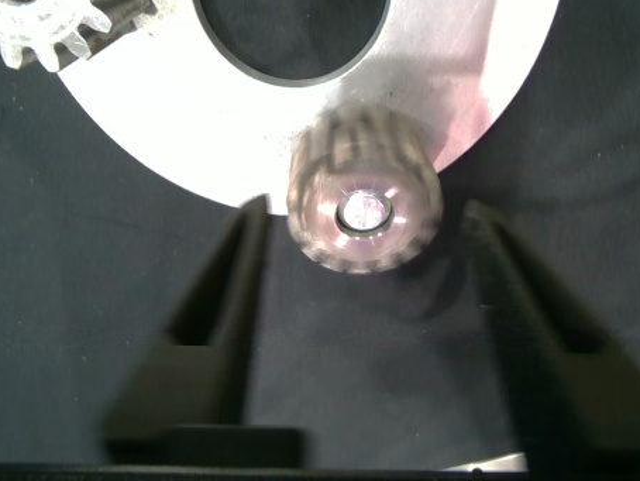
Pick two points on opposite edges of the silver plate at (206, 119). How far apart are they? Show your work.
Real span ≈ 12.5 cm
Edges: (72, 93), (515, 93)
Span in pixels = 515 - 72 = 443 px
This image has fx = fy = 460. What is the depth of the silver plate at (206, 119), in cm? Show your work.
Distance = focal length · real span / span in pixels = 460 · 12.5 / 443 = 13.0 cm
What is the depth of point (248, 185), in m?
0.146
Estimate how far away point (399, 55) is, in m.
0.125
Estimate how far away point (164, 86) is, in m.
0.127
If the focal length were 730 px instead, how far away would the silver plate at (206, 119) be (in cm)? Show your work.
Distance = focal length · real span / span in pixels = 730 · 12.5 / 443 = 20.6 cm
